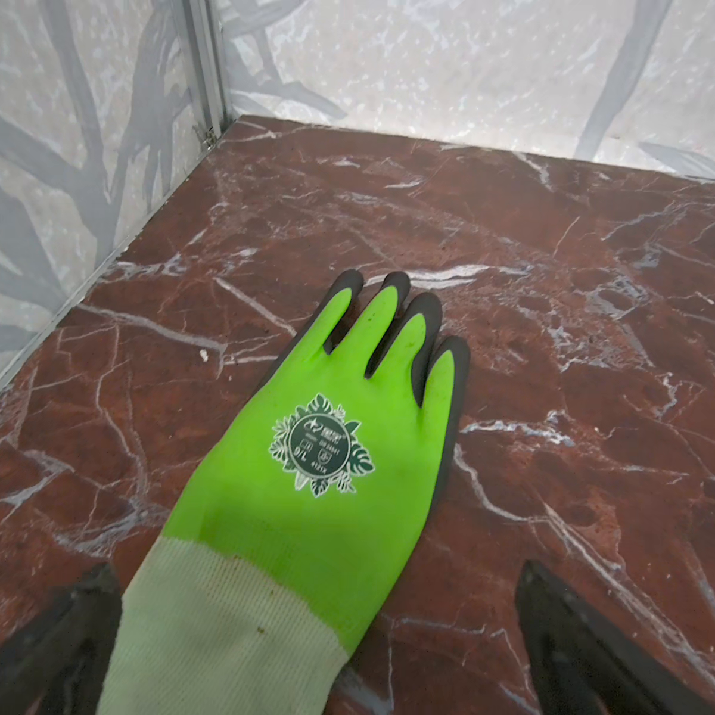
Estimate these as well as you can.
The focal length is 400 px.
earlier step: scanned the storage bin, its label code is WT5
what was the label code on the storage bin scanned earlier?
it was WT5
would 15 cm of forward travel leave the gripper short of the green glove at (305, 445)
No
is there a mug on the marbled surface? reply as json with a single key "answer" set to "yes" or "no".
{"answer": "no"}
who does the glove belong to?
i can't tell who owns the glove from a photo.
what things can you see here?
a green glove with dark fingertips and a pale cuff, a reddish-brown marbled surface, pale walls with a grey branch-like pattern, and two dark gripper fingers at the edges.
